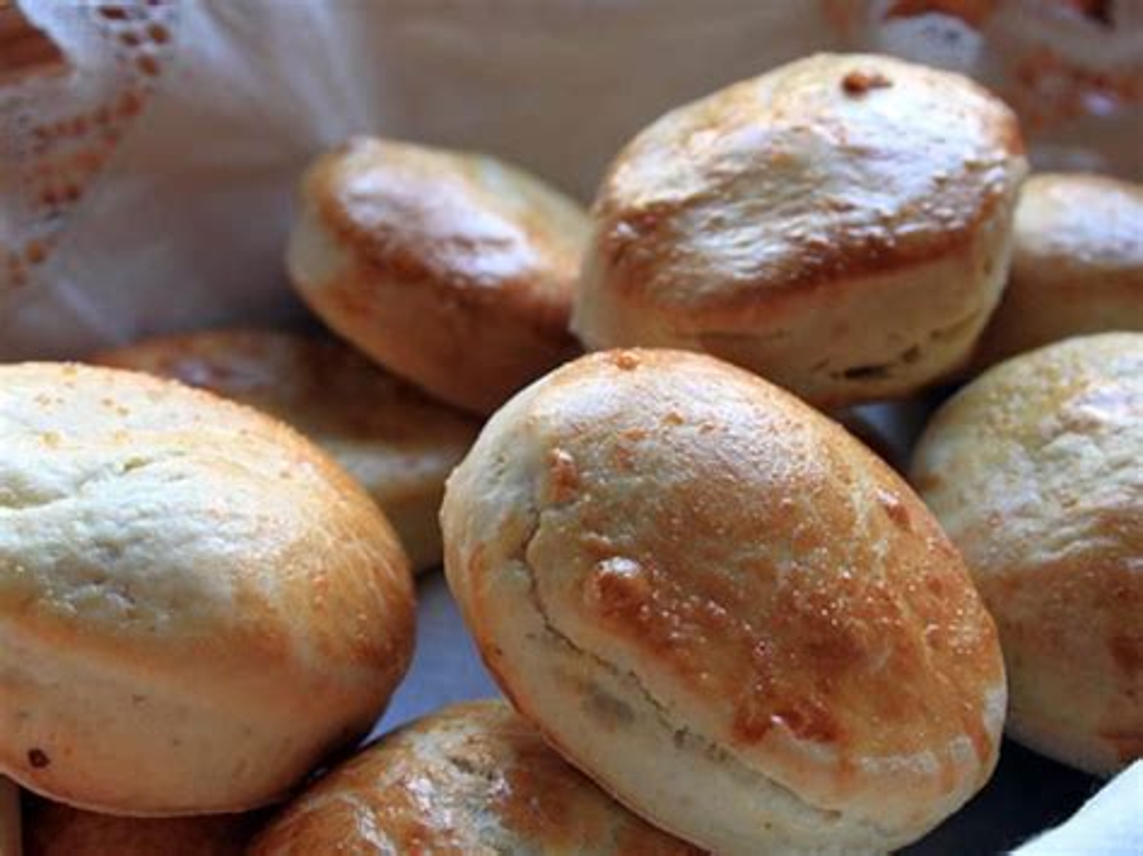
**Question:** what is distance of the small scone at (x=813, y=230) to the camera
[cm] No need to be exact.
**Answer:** 31

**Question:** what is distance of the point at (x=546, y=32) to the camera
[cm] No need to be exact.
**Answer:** 40

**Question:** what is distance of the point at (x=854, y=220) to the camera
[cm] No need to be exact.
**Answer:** 31

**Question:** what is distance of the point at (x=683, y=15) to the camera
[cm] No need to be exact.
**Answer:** 41

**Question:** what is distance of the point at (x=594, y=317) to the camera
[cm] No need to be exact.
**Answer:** 33

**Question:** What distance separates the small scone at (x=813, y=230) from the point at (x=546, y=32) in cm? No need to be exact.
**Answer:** 10

